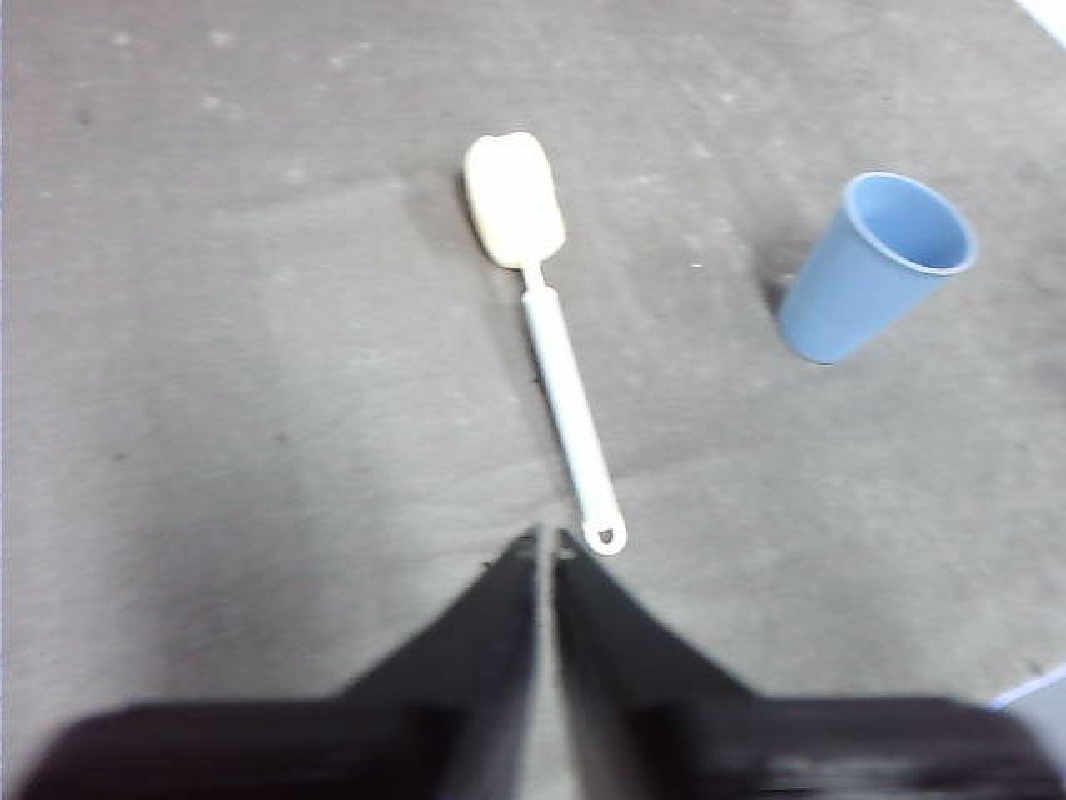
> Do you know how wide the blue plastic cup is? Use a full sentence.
Side to side, the width of the blue plastic cup is about 2.8 in.
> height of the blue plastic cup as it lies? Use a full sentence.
The blue plastic cup rises 4.0 in from the work surface.
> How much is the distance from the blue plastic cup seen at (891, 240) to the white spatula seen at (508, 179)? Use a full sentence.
A string stretched from the blue plastic cup seen at (891, 240) to the white spatula seen at (508, 179) would measure 9.9 in.
